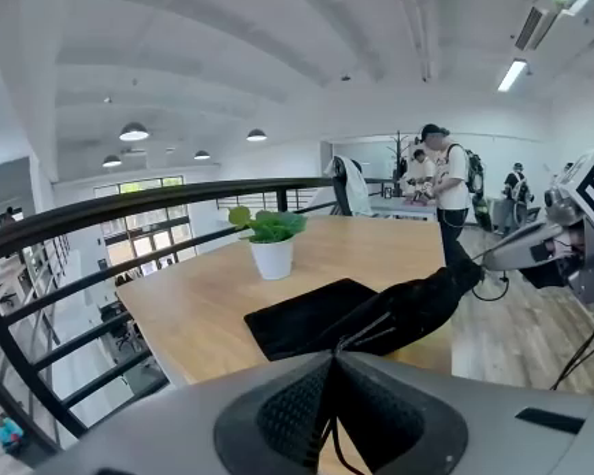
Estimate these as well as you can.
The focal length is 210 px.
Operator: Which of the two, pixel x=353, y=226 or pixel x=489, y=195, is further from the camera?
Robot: The more distant is pixel x=489, y=195.
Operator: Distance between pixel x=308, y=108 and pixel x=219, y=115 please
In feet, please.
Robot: Looks like 7.9 ft.
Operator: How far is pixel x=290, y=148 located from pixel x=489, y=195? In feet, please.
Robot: I'd say 17.2 ft.
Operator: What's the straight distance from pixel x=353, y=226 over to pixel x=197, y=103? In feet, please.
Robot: About 18.6 ft, straight-line.
